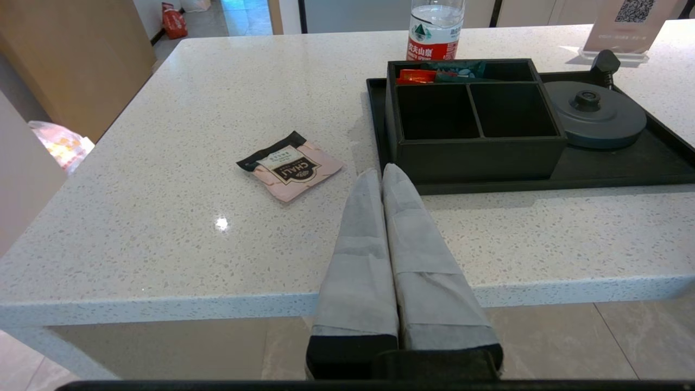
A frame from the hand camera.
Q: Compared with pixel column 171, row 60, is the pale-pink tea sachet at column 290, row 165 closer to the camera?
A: Yes
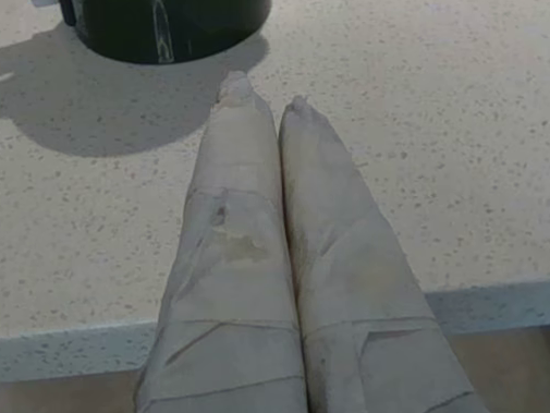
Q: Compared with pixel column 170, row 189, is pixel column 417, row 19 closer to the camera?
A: No
